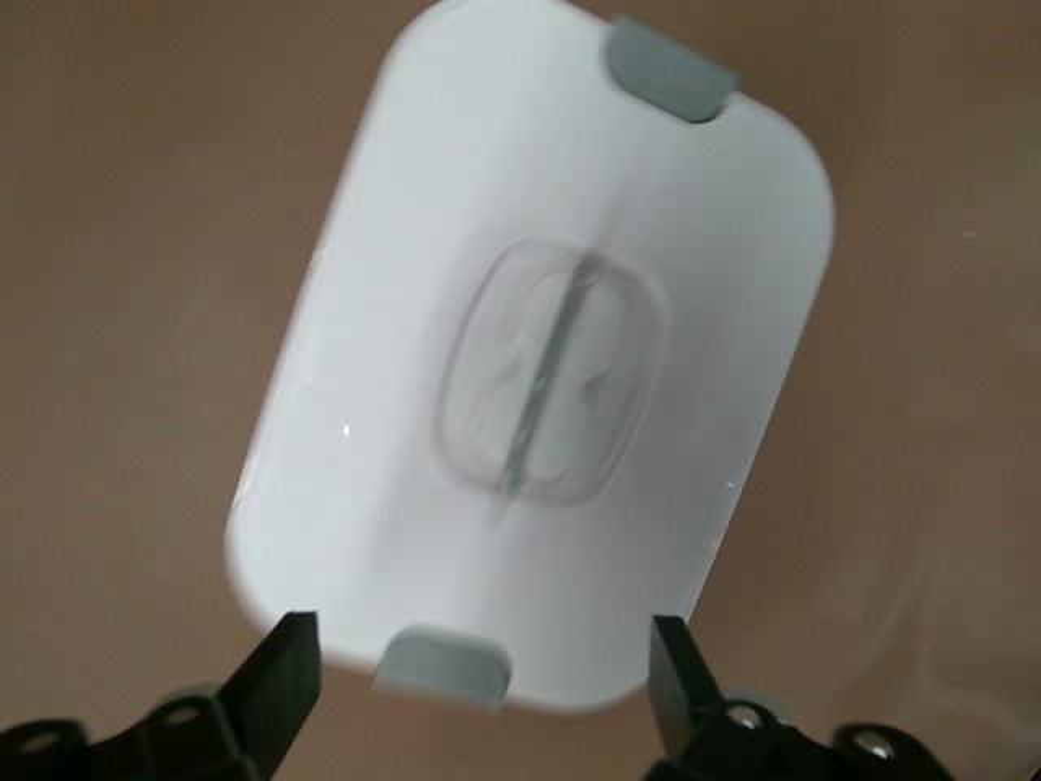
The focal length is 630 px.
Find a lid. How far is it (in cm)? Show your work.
Position in the image: (389, 409)
Opposite edges: (411, 690), (653, 32)
Apparent span = √((653 − 411)² + (690 − 32)²) = 701 px
Real span ≈ 33.1 cm
Distance = focal length × real span ÷ apparent span = 630 × 33.1 ÷ 701 = 29.7 cm
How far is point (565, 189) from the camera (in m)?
0.294
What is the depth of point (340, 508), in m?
0.293
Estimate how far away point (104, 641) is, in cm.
42.5
